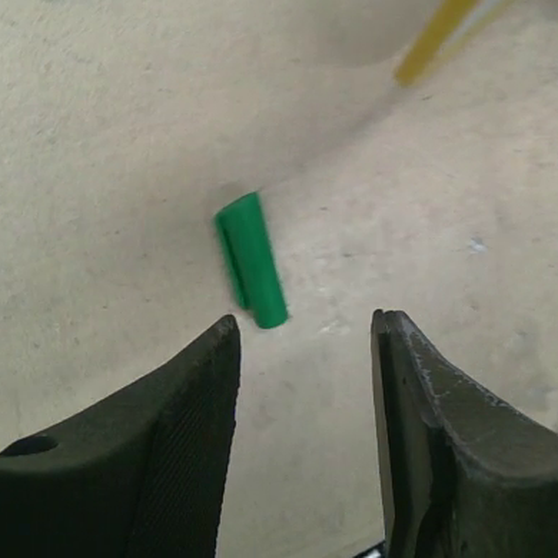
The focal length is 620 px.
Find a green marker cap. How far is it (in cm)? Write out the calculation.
Position in the image: (251, 261)
Opposite edges: (234, 200), (266, 328)
Size in pixels = √((266 - 234)² + (328 - 200)²) = 132 px
Actual size ≈ 4.2 cm
Distance from the camera = focal length · actual size / size in pixels = 620 · 4.2 / 132 = 19.7 cm
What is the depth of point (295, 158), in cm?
19.4
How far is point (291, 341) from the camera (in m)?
0.203
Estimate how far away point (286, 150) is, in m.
0.193
